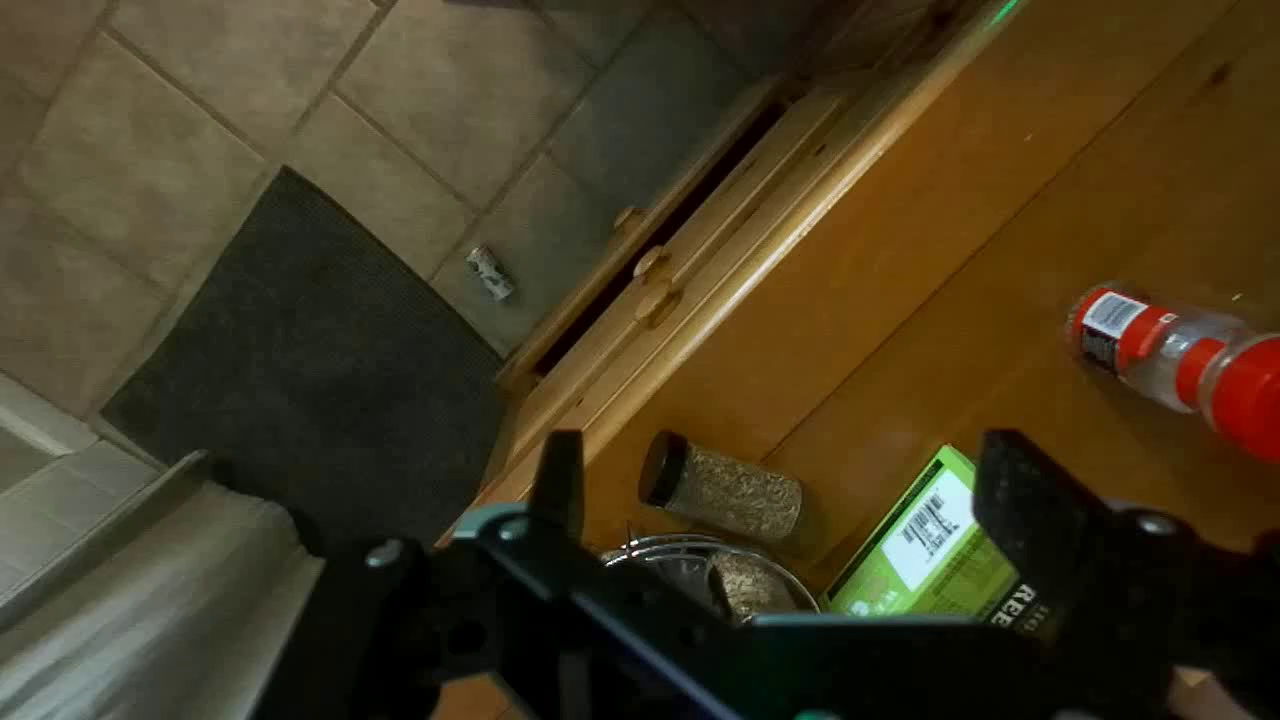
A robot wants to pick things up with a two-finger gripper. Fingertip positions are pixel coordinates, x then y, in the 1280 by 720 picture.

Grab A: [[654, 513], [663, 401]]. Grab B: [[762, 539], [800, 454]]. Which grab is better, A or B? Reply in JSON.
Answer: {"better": "A", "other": "blocked"}

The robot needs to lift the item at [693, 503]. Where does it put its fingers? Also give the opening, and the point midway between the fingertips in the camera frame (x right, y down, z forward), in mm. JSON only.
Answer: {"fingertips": [[615, 493], [711, 417]], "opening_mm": 75, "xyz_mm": [11, 54, 435]}

